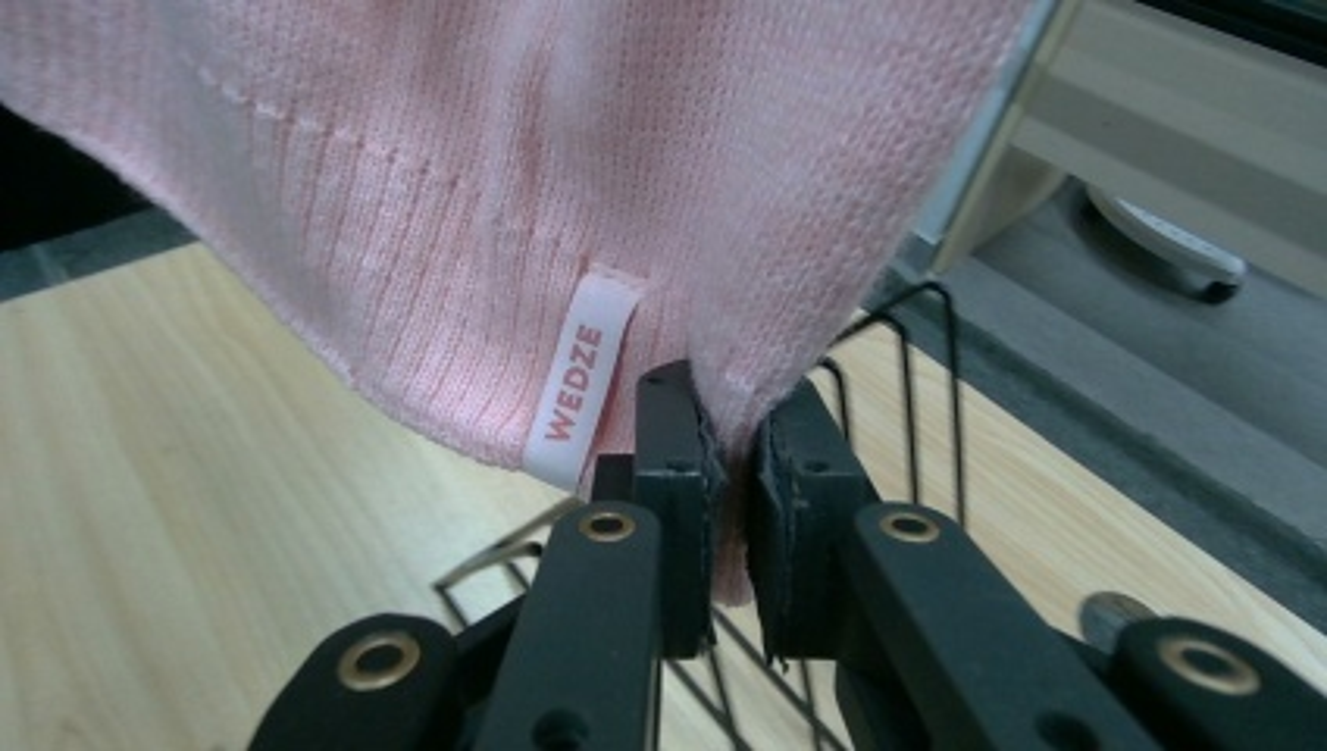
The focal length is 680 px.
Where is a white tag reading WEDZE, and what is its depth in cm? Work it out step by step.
Position in the image: (583, 367)
Edge pixels: (552, 368), (609, 386)
Apparent size = sqrt((609 - 552)**2 + (386 - 368)**2) = 60 px
Real size ~ 1.1 cm
Depth = focal length * real size / apparent size = 680 * 1.1 / 60 = 12.5 cm
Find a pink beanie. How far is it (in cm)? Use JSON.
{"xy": [427, 158], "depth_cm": 12.5}
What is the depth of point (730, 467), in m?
0.095
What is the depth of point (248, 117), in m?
0.119
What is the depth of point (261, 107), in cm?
11.7
